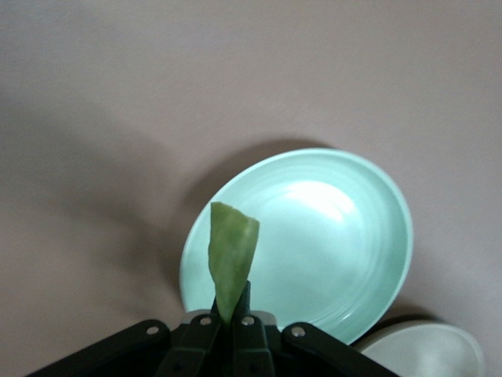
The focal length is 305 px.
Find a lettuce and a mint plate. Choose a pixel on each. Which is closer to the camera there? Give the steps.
Lettuce: at (229, 263), depth ≈ 12.5 cm
Mint plate: at (344, 235), depth ≈ 25.7 cm
Depths: 12.5 < 25.7
Answer: lettuce
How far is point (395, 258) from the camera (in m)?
0.26
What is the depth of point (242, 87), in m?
0.22
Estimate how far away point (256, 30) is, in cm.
20.8
